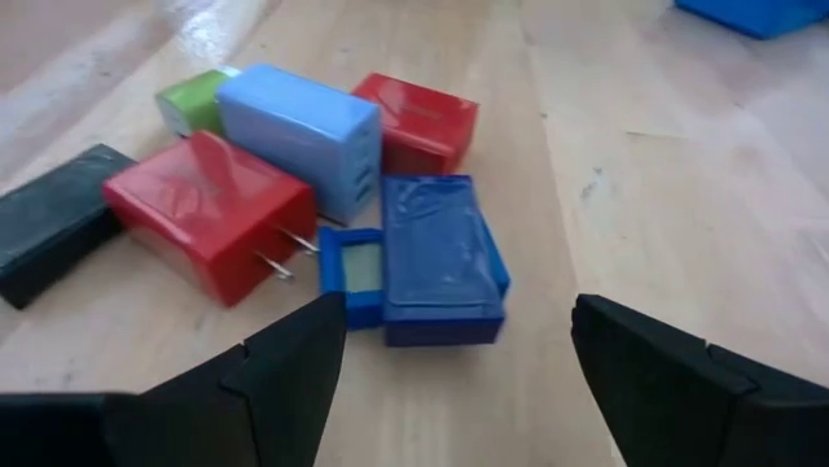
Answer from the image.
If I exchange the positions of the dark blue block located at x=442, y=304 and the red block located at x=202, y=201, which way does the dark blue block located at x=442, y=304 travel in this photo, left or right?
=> left
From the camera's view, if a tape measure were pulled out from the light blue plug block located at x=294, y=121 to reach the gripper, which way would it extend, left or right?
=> right
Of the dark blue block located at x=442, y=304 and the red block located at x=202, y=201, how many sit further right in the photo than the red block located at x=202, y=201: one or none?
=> one
